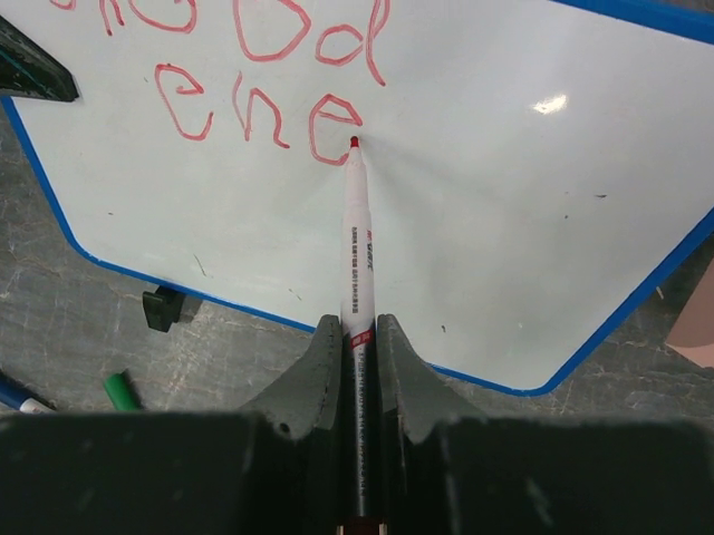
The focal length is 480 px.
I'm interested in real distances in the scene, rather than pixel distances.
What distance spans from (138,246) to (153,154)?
73 millimetres

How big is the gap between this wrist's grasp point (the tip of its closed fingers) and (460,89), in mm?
81

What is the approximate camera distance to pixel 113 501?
0.03 m

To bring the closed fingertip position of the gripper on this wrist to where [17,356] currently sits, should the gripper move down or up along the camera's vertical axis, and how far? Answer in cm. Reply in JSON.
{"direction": "down", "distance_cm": 4.2}

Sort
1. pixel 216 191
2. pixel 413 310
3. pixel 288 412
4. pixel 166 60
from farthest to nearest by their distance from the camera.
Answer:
1. pixel 413 310
2. pixel 216 191
3. pixel 166 60
4. pixel 288 412

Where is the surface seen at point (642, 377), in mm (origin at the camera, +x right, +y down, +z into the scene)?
(183, 70, 302)

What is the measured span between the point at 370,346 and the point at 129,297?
258 millimetres

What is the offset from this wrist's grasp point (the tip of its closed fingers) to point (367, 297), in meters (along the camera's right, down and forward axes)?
(0.001, -0.009, -0.007)

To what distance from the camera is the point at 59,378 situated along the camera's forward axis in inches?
12.90

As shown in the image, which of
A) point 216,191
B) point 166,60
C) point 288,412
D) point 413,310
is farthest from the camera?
point 413,310

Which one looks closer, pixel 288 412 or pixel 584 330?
pixel 288 412

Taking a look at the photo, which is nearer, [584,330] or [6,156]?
[584,330]

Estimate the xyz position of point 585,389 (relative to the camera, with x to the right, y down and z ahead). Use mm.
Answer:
(147, 79, 305)

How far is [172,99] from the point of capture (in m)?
0.19

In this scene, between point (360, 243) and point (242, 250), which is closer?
point (360, 243)

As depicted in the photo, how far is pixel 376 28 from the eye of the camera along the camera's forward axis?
0.15 m

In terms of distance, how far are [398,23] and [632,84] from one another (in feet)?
0.23

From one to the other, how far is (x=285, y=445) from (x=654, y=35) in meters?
0.15

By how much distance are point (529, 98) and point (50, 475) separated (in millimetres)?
154

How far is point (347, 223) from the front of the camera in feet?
0.52

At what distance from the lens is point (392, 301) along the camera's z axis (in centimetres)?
24.1

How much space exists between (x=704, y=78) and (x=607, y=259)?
0.07 meters

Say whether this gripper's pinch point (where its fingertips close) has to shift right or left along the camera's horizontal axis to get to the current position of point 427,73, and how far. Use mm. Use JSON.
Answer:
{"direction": "right", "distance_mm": 20}

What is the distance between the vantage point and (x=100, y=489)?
0.103ft

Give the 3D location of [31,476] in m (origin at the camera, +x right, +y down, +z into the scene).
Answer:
(-0.022, 0.014, 0.032)

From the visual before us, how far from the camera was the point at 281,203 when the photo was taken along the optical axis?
21.4 centimetres

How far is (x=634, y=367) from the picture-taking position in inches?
11.90
